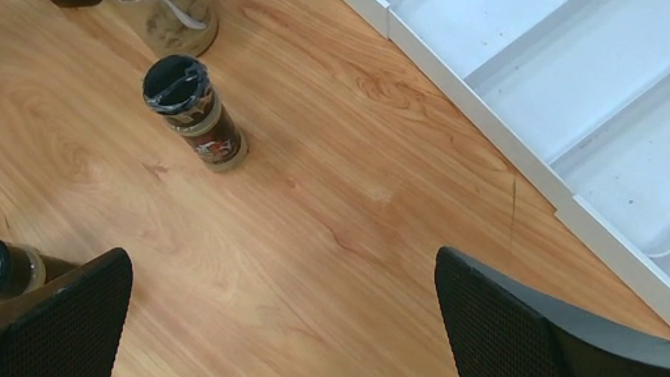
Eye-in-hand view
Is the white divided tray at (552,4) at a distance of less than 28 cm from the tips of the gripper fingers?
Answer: No.
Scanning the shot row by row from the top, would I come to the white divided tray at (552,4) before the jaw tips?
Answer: Yes.
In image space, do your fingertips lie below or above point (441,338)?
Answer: Above.
